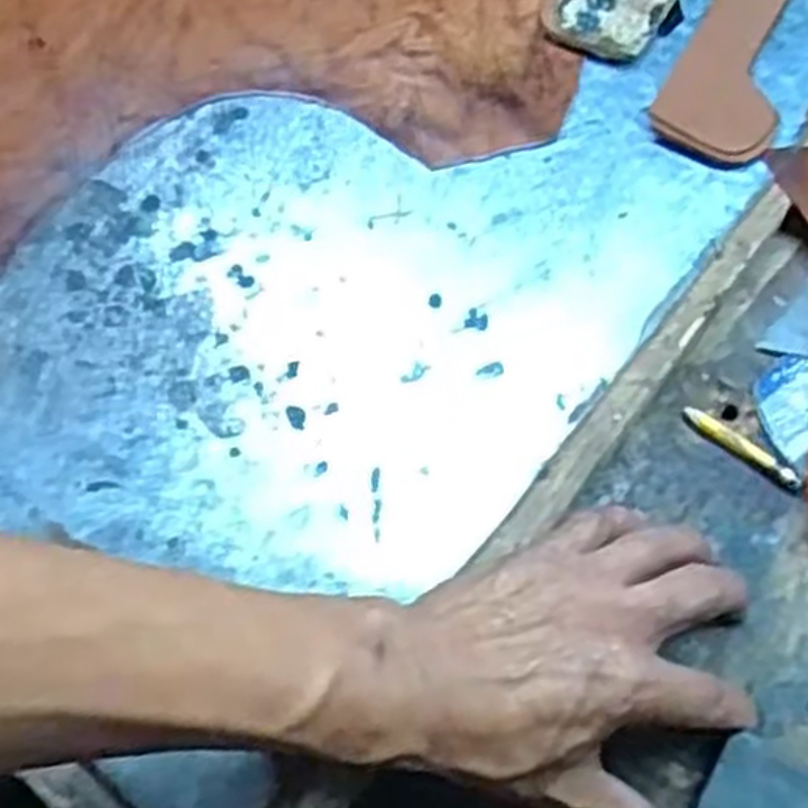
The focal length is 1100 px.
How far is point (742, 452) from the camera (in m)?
0.49
